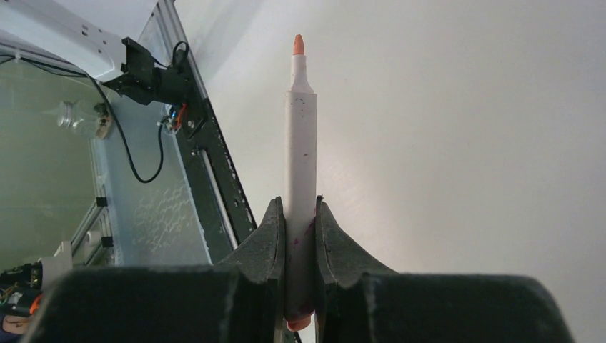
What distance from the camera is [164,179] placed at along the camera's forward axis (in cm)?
64.9

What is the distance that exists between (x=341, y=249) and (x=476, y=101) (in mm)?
259

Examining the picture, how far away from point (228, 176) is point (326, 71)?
23.6cm

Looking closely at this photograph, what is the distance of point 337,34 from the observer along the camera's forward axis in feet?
1.283

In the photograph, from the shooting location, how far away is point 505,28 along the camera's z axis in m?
0.272

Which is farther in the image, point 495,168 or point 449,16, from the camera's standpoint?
point 449,16

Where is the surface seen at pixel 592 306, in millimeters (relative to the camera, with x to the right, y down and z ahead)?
(209, 98, 223)

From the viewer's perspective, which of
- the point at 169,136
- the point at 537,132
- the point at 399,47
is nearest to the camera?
the point at 537,132

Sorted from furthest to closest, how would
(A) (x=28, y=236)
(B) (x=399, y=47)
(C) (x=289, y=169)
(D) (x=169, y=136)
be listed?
(A) (x=28, y=236)
(D) (x=169, y=136)
(B) (x=399, y=47)
(C) (x=289, y=169)

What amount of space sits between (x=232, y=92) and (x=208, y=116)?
0.073m

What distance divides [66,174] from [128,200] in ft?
3.632

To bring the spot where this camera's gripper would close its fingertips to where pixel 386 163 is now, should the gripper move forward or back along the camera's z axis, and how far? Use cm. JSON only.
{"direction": "forward", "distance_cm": 18.6}

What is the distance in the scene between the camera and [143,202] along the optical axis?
70.1 centimetres

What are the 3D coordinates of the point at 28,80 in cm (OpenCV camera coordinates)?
(-98.3, -32.3, 108.1)

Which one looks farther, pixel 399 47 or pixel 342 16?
pixel 342 16

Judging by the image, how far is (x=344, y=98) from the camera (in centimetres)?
37.7

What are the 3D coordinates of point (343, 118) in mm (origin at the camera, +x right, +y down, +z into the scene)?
(46, -65, 376)

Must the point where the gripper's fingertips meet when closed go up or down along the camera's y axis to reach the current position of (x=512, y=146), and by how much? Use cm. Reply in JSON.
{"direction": "up", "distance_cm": 3.9}

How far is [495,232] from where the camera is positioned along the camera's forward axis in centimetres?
26.5

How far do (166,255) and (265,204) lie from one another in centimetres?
29.9

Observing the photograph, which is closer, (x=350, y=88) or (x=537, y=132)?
(x=537, y=132)

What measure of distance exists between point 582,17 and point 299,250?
294 mm

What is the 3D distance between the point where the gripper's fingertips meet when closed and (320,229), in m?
0.045

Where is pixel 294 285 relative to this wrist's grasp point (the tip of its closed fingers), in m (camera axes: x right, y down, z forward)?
(-0.002, 0.023, -0.041)

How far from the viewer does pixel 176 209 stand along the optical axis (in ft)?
1.981

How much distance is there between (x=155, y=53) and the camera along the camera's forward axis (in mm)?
731

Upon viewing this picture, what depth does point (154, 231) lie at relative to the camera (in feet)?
2.162
